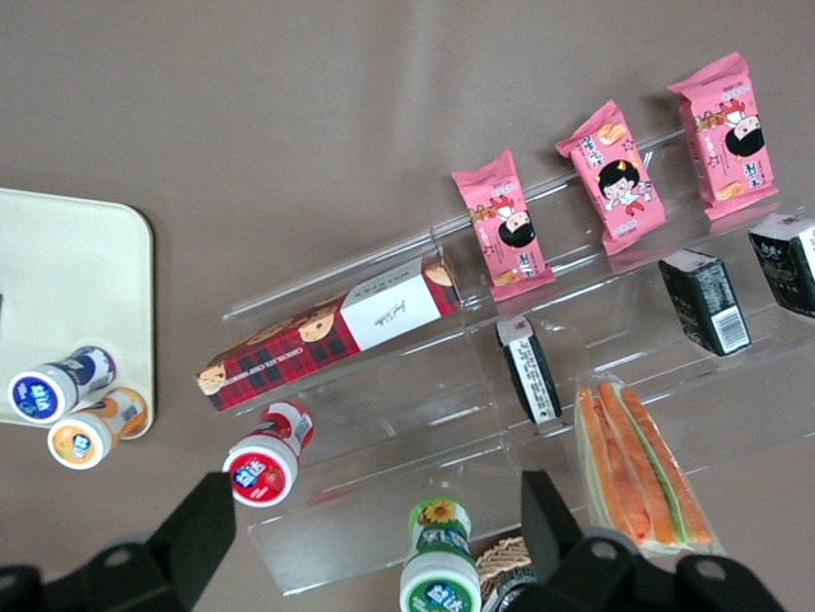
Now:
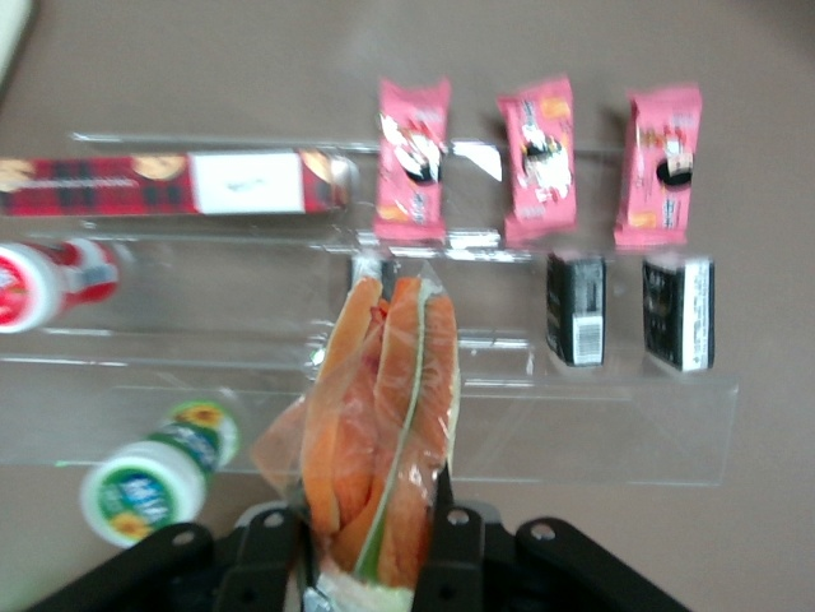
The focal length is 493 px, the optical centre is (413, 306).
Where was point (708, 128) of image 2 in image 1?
[754, 70]
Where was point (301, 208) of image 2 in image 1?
[438, 315]
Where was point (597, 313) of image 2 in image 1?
[731, 305]
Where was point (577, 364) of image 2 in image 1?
[728, 352]
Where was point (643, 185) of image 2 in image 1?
[719, 162]
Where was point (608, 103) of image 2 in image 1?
[648, 93]
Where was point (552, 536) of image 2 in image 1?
on the gripper
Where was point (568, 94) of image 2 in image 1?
[618, 115]
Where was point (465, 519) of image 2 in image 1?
on the gripper
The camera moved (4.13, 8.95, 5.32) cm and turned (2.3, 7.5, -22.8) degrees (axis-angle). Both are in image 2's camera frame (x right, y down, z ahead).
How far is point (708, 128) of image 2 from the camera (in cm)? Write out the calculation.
In image 1: (754, 70)
Lens distortion: small
Corrected for the turn = (754, 70) rotated by (-2.3, -7.5, 22.8) degrees = (717, 235)
Parallax in y = 235 - 128 = 107 px
Pixels from centre = 235 - 306 = -71 px
Depth = (focal length * move down - pixels from centre * move ahead) / parallax = (493 * 8.95 - (-71) * 5.32) / 107 = (4412.35 - (-377.72)) / 107 = 4790.07 / 107 = 44.8 cm
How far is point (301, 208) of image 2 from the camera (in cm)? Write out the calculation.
In image 1: (438, 315)
Lens distortion: small
Corrected for the turn = (438, 315) rotated by (-2.3, -7.5, 22.8) degrees = (366, 331)
Parallax in y = 331 - 208 = 123 px
Pixels from centre = 331 - 306 = 25 px
Depth = (focal length * move down - pixels from centre * move ahead) / parallax = (493 * 8.95 - 25 * 5.32) / 123 = (4412.35 - 133) / 123 = 4279.35 / 123 = 34.8 cm
